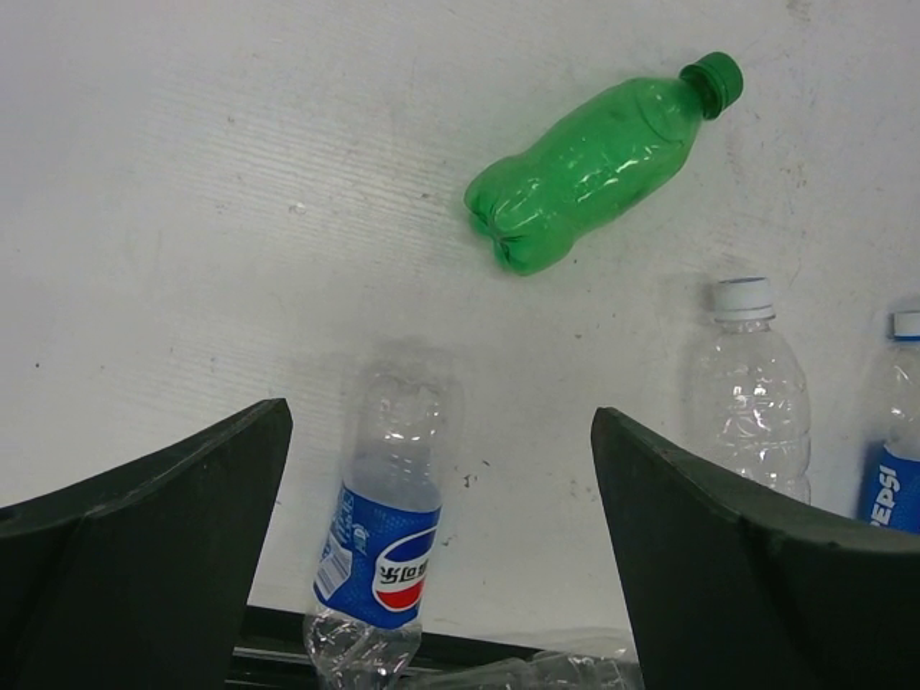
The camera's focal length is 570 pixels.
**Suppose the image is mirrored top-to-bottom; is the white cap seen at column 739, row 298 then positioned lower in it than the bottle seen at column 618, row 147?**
no

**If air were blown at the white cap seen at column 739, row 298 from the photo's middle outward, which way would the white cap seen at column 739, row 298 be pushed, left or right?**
right

